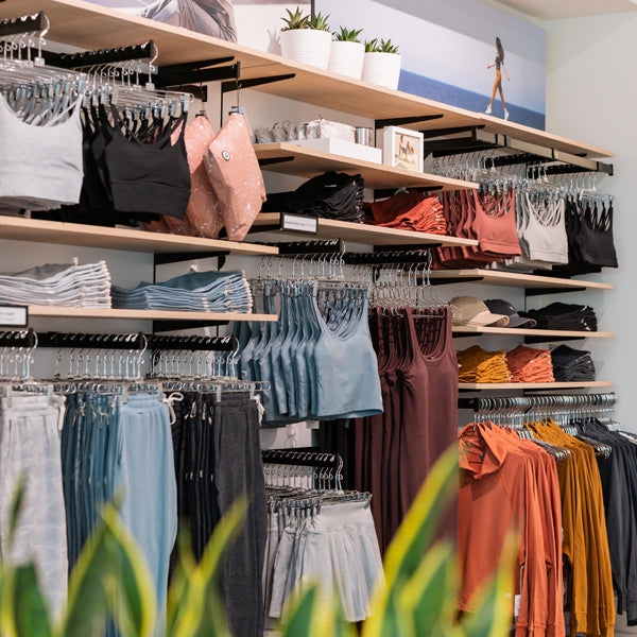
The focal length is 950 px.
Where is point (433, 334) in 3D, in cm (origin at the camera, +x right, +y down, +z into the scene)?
(54, 8, 445)

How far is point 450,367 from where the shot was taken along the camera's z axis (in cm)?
434

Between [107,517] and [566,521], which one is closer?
[107,517]

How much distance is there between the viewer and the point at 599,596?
16.2 feet

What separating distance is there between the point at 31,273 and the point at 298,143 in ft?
4.56

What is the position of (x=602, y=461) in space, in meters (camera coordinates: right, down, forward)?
(1.59, 0.80, 5.30)

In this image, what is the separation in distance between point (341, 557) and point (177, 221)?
139cm

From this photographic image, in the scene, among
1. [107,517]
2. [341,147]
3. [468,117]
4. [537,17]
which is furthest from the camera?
[537,17]

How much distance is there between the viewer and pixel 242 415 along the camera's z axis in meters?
3.27

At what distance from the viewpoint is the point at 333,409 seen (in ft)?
12.3

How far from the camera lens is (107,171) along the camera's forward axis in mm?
2965

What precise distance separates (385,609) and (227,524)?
103mm

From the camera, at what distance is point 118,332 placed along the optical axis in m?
3.58

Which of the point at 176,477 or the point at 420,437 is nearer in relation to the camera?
the point at 176,477

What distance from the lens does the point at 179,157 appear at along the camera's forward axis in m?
3.15

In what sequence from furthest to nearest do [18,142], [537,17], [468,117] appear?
[537,17]
[468,117]
[18,142]

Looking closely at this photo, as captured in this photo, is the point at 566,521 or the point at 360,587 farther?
the point at 566,521

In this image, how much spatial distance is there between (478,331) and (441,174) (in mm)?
855

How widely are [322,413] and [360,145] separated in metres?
1.17

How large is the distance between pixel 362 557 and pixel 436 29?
10.0ft

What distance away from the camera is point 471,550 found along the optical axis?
4.62 metres

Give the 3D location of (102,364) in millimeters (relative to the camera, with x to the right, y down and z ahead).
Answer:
(-809, 173, 3539)

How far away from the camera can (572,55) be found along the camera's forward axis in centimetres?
606
